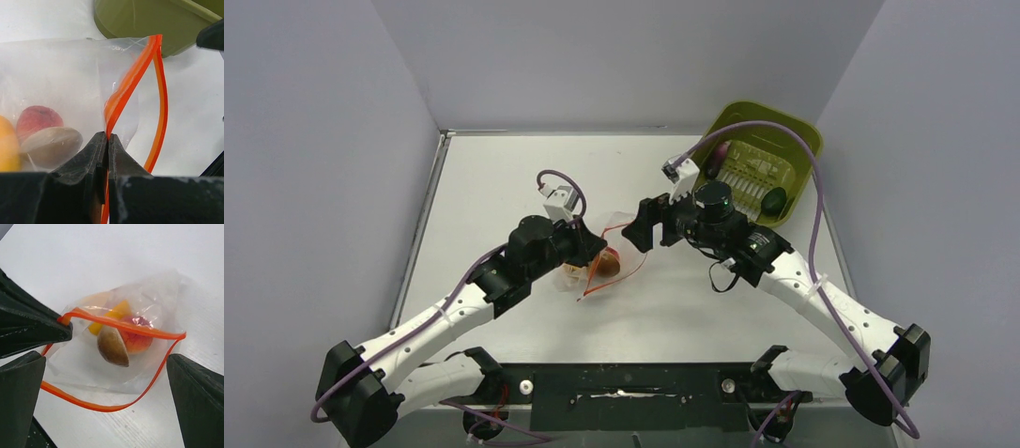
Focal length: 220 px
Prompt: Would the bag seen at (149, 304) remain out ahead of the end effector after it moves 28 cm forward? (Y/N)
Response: N

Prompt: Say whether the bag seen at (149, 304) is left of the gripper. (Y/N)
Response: N

